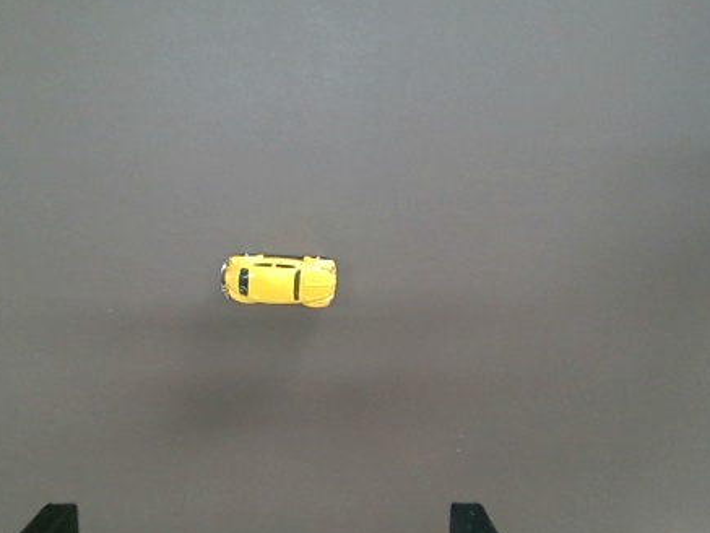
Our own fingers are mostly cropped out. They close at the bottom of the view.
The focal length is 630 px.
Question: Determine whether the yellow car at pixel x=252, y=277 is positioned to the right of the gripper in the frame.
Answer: Nope

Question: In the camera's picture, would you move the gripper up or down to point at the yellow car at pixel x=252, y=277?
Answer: Up

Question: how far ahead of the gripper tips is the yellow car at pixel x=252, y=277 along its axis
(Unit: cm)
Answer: 42.5 centimetres

